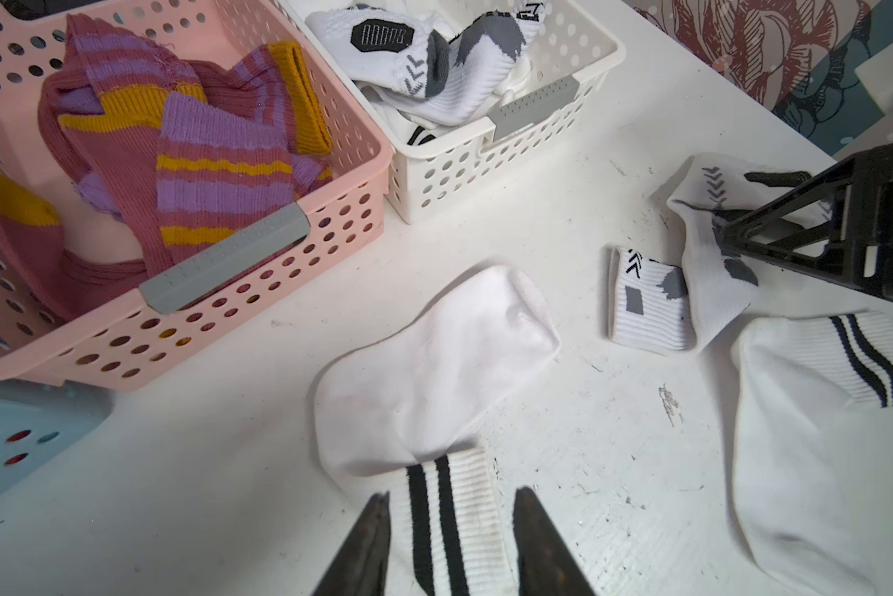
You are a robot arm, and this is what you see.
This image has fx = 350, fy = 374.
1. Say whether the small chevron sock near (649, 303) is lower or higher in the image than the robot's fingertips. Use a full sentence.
The small chevron sock near (649, 303) is higher in the image.
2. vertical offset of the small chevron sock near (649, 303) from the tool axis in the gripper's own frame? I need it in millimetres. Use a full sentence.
The TCP, moving up or down in gripper coordinates to center on the small chevron sock near (649, 303), needs to go 33 mm down.
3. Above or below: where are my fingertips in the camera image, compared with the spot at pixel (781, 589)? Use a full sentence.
The fingertips appear above the spot at pixel (781, 589) in the camera image.
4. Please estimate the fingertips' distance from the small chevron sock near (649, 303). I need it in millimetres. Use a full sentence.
The small chevron sock near (649, 303) sits 238 mm from the gripper's fingertips.
